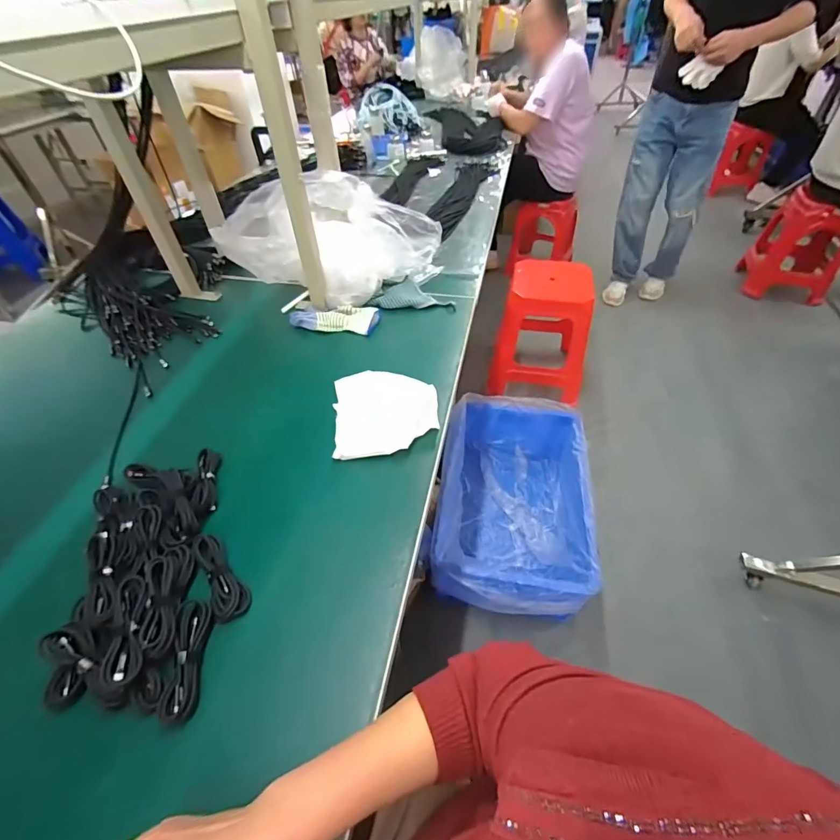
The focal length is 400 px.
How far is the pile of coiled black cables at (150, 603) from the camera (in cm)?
48.7
